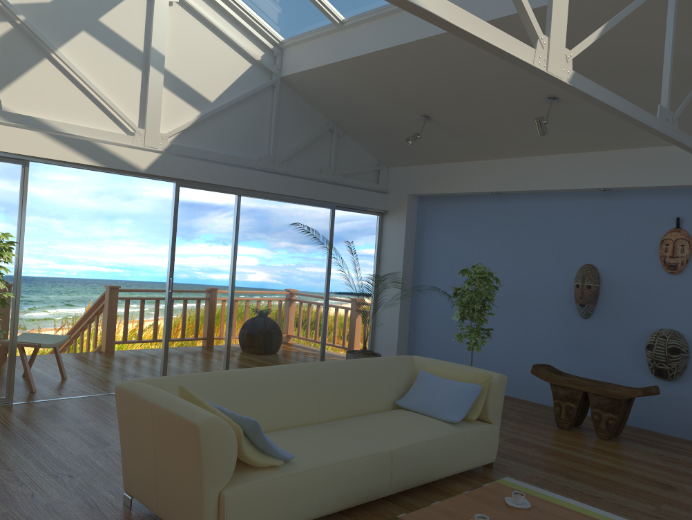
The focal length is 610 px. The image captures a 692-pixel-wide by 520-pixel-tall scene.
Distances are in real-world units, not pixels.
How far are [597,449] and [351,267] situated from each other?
3591mm

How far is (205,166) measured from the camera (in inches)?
234

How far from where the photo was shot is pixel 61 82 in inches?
201

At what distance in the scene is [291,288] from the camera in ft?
22.5

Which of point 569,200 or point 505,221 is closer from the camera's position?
point 569,200

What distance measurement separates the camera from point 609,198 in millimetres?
5955

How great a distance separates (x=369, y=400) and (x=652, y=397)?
300 centimetres

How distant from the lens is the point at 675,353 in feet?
17.5

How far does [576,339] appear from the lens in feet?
20.1

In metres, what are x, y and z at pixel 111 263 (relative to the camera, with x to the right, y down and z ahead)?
(-4.52, 0.06, 11.80)

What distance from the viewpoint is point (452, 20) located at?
87.7 inches

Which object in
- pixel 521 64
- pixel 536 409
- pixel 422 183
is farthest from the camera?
pixel 422 183

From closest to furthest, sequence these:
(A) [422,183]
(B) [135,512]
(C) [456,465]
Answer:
(B) [135,512] → (C) [456,465] → (A) [422,183]

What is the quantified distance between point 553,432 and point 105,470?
11.8 feet

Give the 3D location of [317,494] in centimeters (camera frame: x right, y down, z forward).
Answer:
(-14, 115, 300)

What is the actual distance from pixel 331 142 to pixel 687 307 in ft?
13.3

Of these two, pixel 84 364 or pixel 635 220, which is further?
pixel 84 364

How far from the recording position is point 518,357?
21.6ft

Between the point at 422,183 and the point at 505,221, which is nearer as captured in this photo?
the point at 505,221

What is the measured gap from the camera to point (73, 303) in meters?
11.5

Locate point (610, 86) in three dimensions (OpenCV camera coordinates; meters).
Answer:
(2.12, -1.39, 4.92)

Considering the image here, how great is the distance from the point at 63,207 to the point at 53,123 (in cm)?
691

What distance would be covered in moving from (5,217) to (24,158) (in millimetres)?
498
